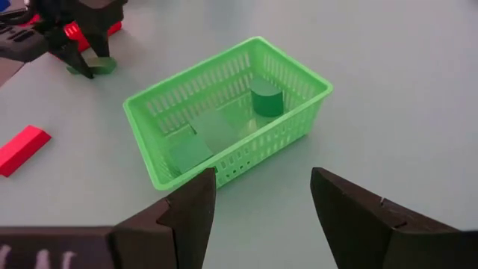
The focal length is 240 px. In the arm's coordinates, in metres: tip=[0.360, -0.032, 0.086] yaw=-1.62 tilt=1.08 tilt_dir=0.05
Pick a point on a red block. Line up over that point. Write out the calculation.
Red block: pixel (22, 146)
Spot straight below the gripper: (277, 241)
Gap right in the picture ≈ -0.274 m
Gap up in the picture ≈ 0.109 m
Picture right, in the arm's axes = (cos(yaw), sin(yaw)) = (cos(-1.62), sin(-1.62)) = (-0.049, -0.999)
Picture up, in the arm's axes = (-sin(yaw), cos(yaw)) = (0.999, -0.049)
Move = gap right × picture right + gap up × picture up = -0.274 × (-0.049, -0.999) + 0.109 × (0.999, -0.049) = (0.122, 0.268) m
Goal = tip + move = (0.360, -0.032) + (0.122, 0.268) = (0.482, 0.236) m
Length of the move = √(0.122² + 0.268²) = 0.294 m
Lined up already (within 0.02 m)? 0.294 ≥ 0.02, so no
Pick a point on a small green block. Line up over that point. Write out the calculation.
Small green block: pixel (191, 152)
Spot straight below the gripper: (277, 241)
Gap right in the picture ≈ -0.061 m
Gap up in the picture ≈ 0.061 m
Picture right, in the arm's axes = (cos(yaw), sin(yaw)) = (cos(-1.62), sin(-1.62)) = (-0.049, -0.999)
Picture up, in the arm's axes = (-sin(yaw), cos(yaw)) = (0.999, -0.049)
Move = gap right × picture right + gap up × picture up = -0.061 × (-0.049, -0.999) + 0.061 × (0.999, -0.049) = (0.064, 0.058) m
Goal = tip + move = (0.360, -0.032) + (0.064, 0.058) = (0.424, 0.026) m
Length of the move = √(0.064² + 0.058²) = 0.086 m
Lined up already (within 0.02 m)? 0.086 ≥ 0.02, so no
